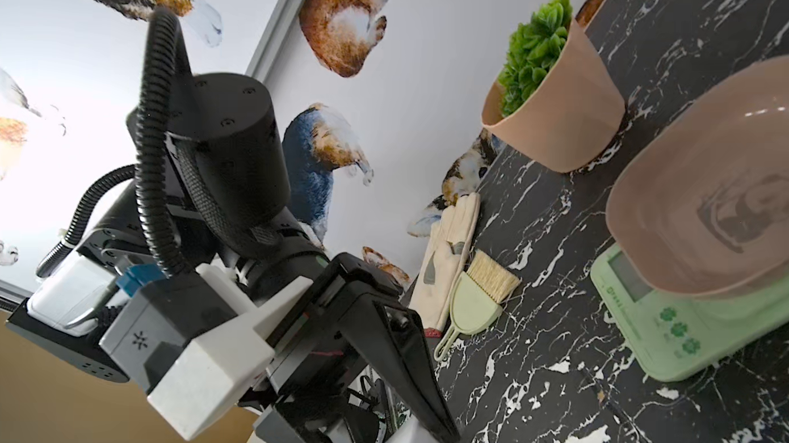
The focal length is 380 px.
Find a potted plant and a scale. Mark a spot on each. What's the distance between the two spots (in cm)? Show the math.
Potted plant: pixel (553, 106), depth ≈ 41.0 cm
Scale: pixel (682, 331), depth ≈ 27.4 cm
Offset in the image plane ≈ 21.1 cm
Depth offset = 41.0 − 27.4 = 13.6 cm
Straight-line distance = √(offset in the image plane² + depth offset²) = √(21.1² + 13.6²) = 25.1 cm
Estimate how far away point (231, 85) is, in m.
0.196
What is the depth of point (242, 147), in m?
0.179
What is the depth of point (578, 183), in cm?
46.9
